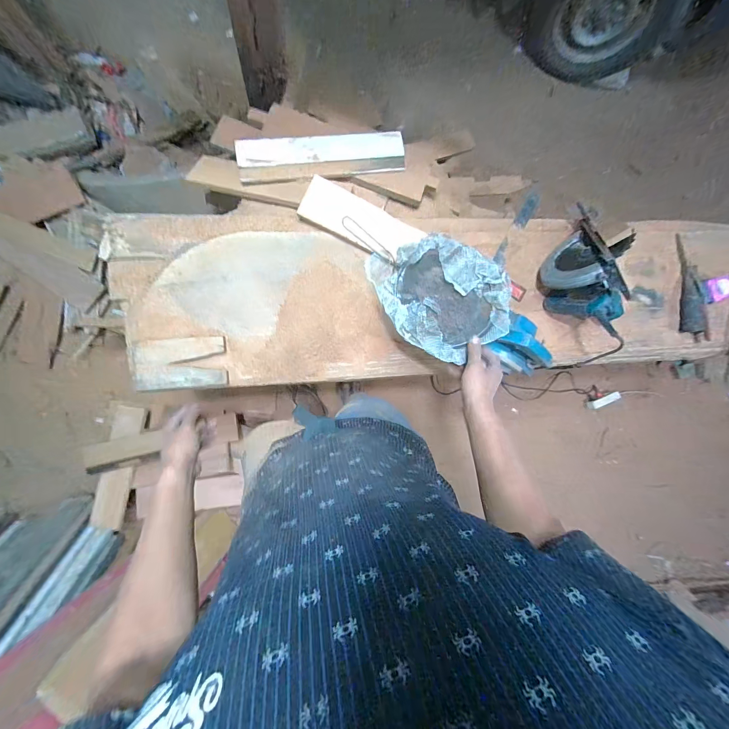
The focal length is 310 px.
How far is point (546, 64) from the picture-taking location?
169.8 centimetres

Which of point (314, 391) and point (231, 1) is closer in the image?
point (231, 1)

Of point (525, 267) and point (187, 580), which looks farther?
point (525, 267)

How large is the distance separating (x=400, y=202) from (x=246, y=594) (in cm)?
94.7

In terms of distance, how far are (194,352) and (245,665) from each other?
27.19 inches

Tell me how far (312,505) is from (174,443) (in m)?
0.345

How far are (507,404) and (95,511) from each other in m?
1.877

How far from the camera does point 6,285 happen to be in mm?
1142

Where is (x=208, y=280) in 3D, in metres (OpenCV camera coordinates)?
(-0.378, -0.202, 0.760)

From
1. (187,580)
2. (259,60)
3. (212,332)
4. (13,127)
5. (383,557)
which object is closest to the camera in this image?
(383,557)

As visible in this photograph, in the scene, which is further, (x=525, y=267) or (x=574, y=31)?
(x=574, y=31)

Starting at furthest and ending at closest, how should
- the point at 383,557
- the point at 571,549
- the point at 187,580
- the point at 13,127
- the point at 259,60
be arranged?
the point at 13,127 → the point at 259,60 → the point at 187,580 → the point at 571,549 → the point at 383,557

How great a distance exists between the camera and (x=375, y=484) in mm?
318

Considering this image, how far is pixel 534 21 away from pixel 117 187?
6.833 feet

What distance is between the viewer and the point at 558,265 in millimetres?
817

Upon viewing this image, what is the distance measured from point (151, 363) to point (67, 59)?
1378 millimetres

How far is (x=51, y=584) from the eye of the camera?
1.000 m

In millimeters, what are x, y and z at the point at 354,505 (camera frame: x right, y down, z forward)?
(-9, 131, 291)

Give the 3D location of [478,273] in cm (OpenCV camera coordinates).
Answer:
(23.3, -18.6, 64.0)

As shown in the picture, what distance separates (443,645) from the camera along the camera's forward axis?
0.555 feet

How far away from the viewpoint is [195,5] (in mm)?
1338

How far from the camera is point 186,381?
75.2 centimetres

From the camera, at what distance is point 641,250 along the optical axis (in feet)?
3.189
